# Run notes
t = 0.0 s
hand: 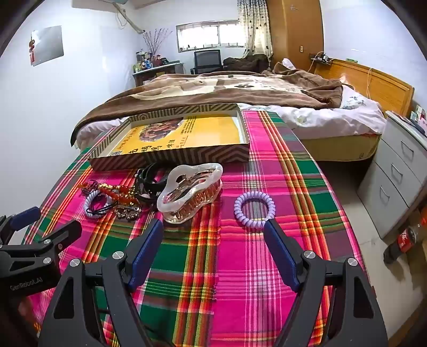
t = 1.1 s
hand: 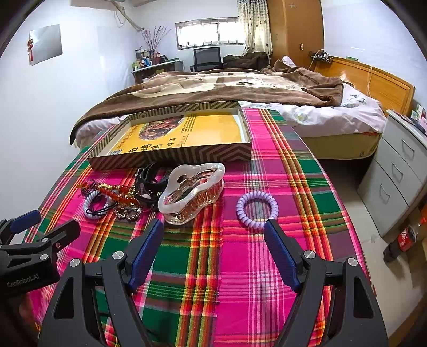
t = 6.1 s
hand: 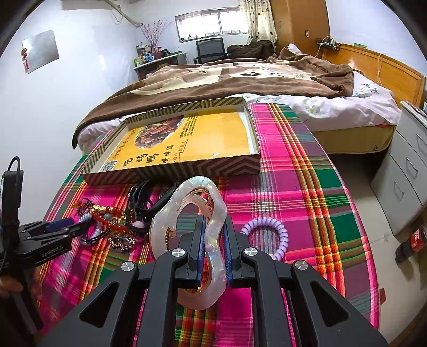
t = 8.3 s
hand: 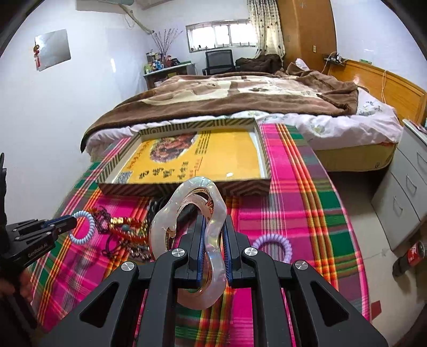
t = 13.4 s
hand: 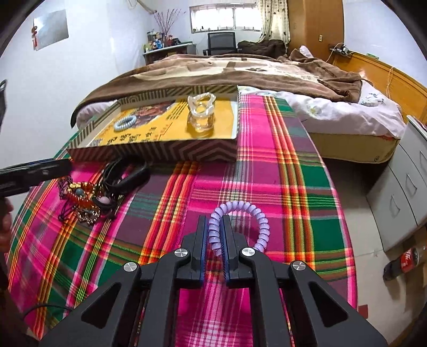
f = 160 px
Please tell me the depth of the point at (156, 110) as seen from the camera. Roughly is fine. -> 34 centimetres
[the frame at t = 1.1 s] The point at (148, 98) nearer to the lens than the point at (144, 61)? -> Yes
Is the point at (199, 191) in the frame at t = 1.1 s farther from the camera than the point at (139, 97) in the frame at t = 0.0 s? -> No
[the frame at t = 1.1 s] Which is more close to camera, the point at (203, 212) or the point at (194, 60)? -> The point at (203, 212)
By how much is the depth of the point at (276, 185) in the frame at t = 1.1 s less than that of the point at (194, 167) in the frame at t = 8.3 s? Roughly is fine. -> 9 centimetres
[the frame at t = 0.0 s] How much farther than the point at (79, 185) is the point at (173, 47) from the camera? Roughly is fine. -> 180 centimetres
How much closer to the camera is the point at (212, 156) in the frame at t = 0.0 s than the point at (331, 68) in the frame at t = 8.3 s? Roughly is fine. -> 95 centimetres
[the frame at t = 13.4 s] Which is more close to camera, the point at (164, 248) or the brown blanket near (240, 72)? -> The point at (164, 248)
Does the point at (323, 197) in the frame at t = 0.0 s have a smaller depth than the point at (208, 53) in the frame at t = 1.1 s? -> Yes
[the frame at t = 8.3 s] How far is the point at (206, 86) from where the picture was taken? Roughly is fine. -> 100 centimetres
